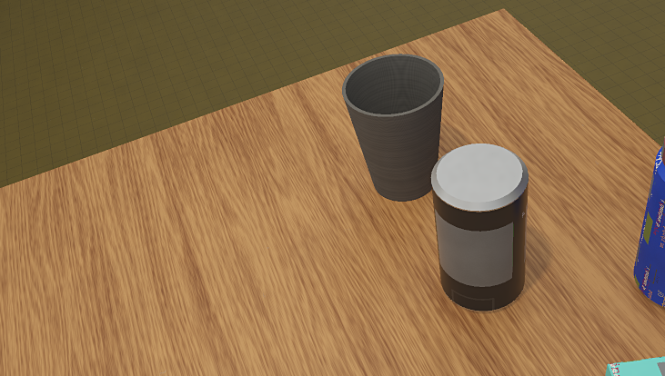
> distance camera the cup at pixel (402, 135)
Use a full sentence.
The cup at pixel (402, 135) lies at roughly 59.4 centimeters from the camera.
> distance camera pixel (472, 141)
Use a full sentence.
Pixel (472, 141) lies at roughly 70.4 centimeters from the camera.
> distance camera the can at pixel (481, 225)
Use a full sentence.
The can at pixel (481, 225) lies at roughly 49.2 centimeters from the camera.
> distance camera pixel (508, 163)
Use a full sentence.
Pixel (508, 163) lies at roughly 50.3 centimeters from the camera.
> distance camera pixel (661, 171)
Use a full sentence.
Pixel (661, 171) lies at roughly 47.3 centimeters from the camera.
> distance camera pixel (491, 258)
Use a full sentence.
Pixel (491, 258) lies at roughly 51.6 centimeters from the camera.
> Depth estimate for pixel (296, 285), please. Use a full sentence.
The image puts pixel (296, 285) at a depth of 61.4 centimeters.
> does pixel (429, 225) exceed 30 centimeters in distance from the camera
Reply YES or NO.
YES
